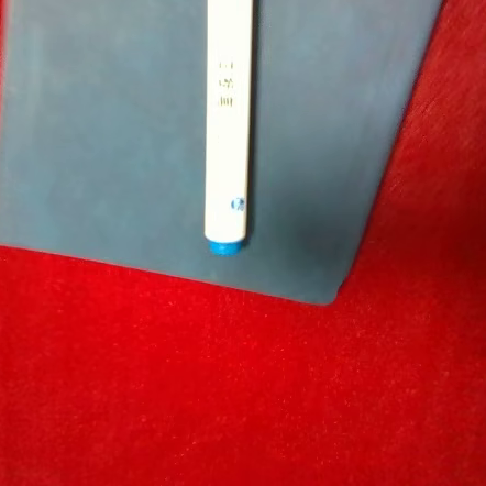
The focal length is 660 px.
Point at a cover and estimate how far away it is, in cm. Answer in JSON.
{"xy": [91, 122], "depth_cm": 26.0}
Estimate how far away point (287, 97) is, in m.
0.256
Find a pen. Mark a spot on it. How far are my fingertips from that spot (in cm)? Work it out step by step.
Where the fingertips would meet: pixel (225, 389), depth ≈ 12.4 cm
Pen: pixel (230, 111), depth ≈ 24.7 cm
Forward = object depth − fingertip depth = 24.7 − 12.4 = 12.3 cm
Right of the fingertips ≈ 0.5 cm
Down from the fingertips ≈ -7.3 cm
Distance = √(forward² + right² + down²) = √(12.3² + 0.5² + (-7.3)²) = 14.3 cm
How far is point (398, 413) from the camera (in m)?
0.331
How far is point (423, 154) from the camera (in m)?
0.281
